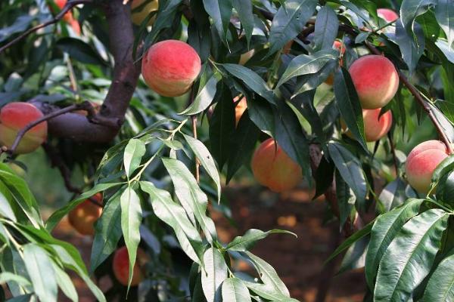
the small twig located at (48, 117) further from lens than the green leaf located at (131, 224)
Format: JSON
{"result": true}

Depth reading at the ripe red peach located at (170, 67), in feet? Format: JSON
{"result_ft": 5}

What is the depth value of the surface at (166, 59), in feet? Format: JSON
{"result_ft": 5}

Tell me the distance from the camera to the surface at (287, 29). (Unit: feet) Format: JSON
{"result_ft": 5}

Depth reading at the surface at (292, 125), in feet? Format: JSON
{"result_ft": 5}

